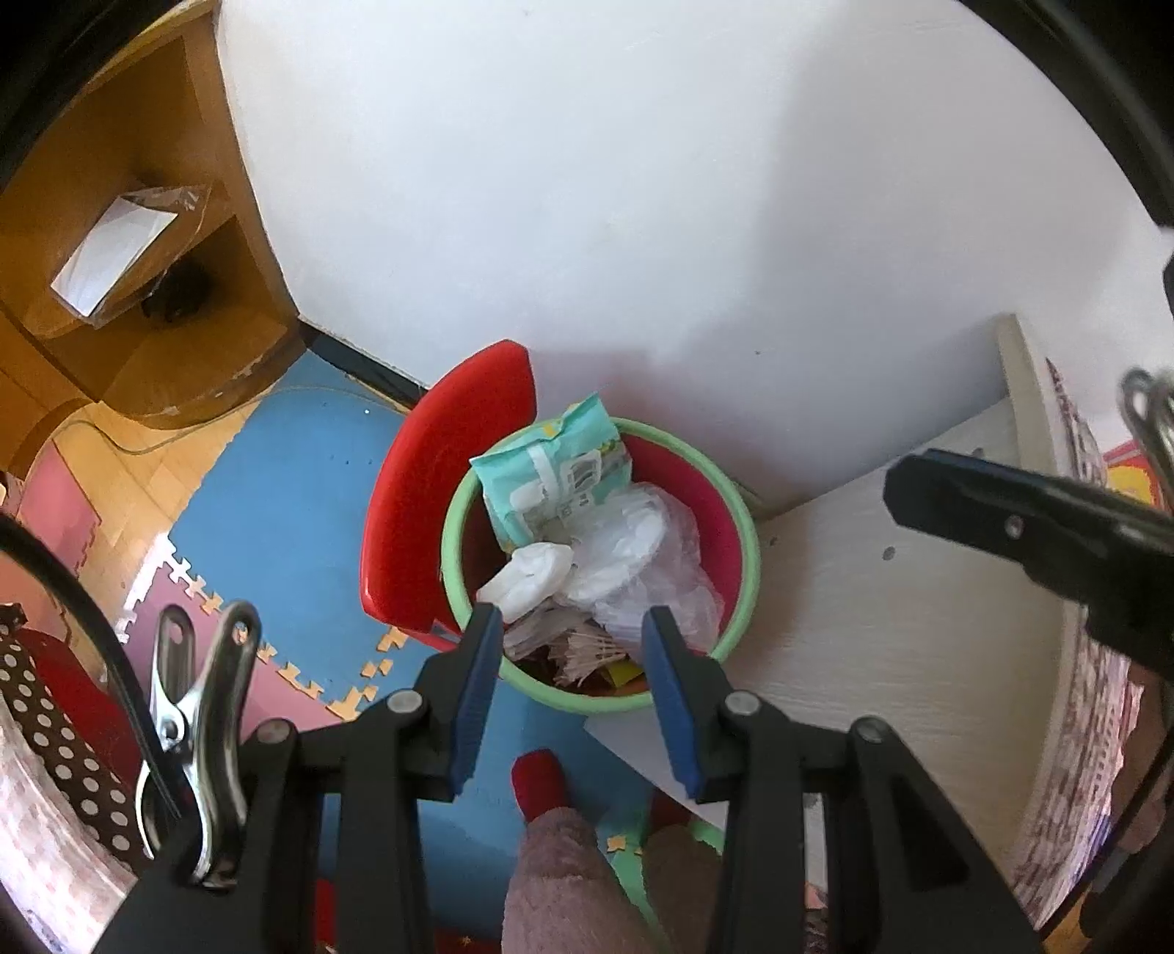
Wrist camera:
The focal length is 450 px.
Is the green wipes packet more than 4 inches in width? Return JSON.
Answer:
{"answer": false}
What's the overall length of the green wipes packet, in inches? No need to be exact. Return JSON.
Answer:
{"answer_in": 5}
